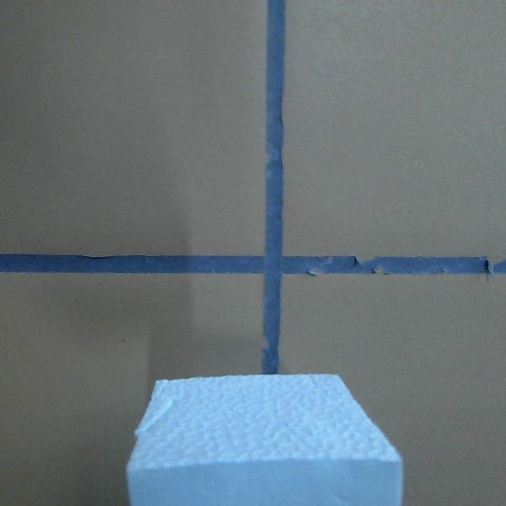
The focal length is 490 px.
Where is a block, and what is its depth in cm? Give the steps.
Pixel: (274, 440)
Edge pixels: (137, 440), (387, 440)
Size in the image = 387 - 137 = 250 px
True size ≈ 7.7 cm
Depth = focal length * true size / size in the image = 490 * 7.7 / 250 = 15.1 cm
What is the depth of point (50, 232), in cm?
26.2
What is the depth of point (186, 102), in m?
0.27
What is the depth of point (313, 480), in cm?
14.0
